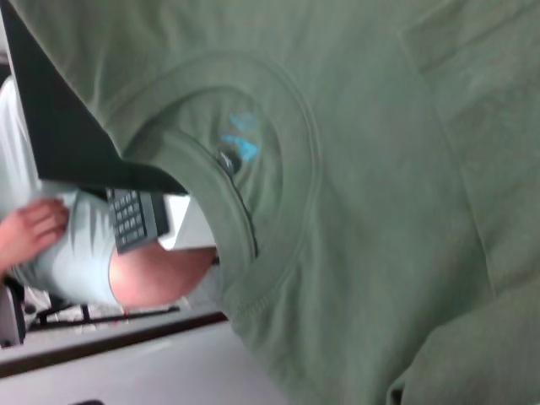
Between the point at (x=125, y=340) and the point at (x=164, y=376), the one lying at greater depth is the point at (x=125, y=340).
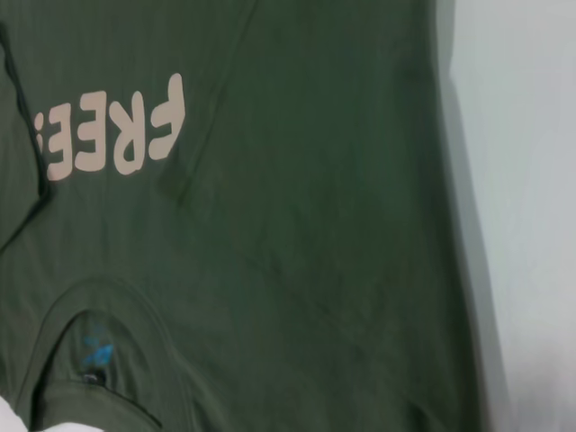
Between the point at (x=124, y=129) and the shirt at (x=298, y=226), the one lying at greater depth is the point at (x=124, y=129).
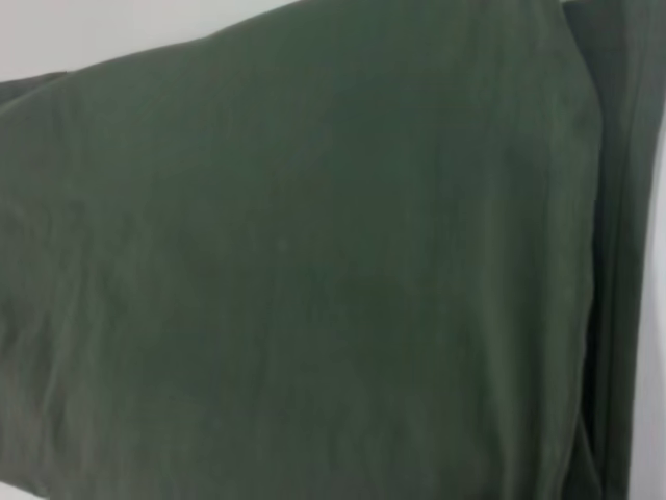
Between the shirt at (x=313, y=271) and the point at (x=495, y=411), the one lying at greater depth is the shirt at (x=313, y=271).
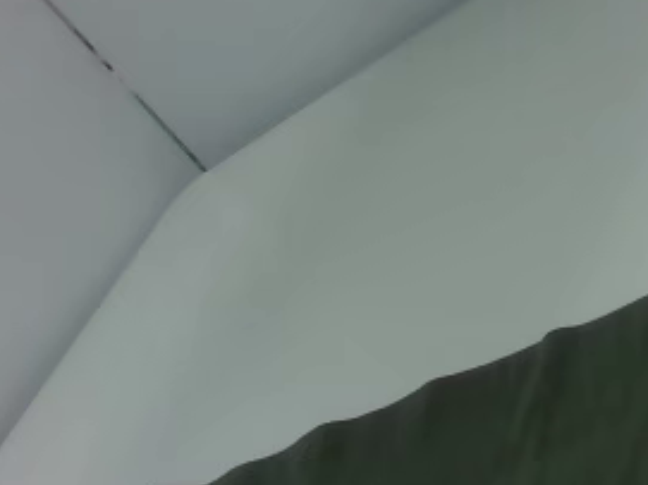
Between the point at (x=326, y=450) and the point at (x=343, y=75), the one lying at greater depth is the point at (x=343, y=75).
